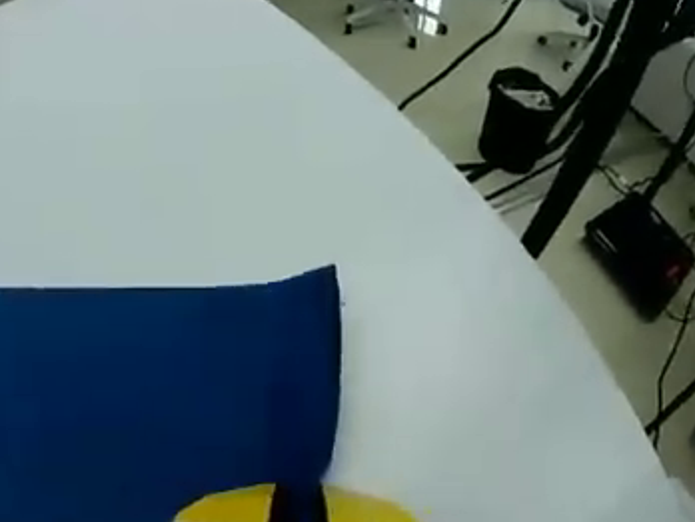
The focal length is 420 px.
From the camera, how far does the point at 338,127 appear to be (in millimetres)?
252

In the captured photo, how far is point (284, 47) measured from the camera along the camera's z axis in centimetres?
32.2

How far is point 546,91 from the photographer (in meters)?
1.29

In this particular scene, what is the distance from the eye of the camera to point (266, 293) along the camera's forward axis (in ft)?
0.57

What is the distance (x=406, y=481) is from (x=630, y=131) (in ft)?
7.74

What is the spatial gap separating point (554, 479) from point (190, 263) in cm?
18.3

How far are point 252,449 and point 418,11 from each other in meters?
2.65

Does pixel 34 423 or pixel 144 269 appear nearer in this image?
pixel 34 423

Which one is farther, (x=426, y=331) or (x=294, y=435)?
(x=426, y=331)

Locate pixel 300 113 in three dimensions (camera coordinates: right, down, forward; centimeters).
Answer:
(-2.8, -9.6, 26.0)

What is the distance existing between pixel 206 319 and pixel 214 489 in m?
0.07

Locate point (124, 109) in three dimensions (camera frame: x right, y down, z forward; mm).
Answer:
(-159, -116, 265)

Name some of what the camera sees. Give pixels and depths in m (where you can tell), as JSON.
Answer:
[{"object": "blue sleeve", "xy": [68, 409], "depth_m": 0.125}, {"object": "black bin", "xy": [514, 109], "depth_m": 1.243}, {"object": "dark stand", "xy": [668, 37]}]

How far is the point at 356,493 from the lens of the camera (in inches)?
5.19

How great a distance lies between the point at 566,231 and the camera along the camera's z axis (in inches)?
52.31

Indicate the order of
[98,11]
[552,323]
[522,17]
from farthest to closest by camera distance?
[522,17], [98,11], [552,323]

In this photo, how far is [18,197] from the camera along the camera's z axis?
0.21 meters

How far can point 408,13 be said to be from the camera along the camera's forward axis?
2266 mm
